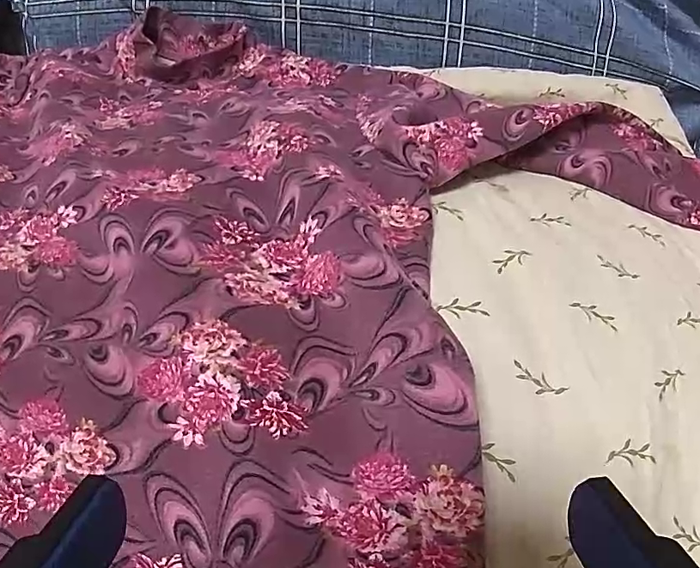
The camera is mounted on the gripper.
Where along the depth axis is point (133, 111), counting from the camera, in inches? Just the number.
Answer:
14.4
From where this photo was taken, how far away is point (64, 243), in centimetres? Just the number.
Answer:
24.0
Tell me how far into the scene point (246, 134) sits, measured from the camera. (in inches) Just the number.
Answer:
12.6
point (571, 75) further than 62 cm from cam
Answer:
No
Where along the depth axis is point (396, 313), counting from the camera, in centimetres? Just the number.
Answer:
21.7
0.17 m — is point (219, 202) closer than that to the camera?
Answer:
No
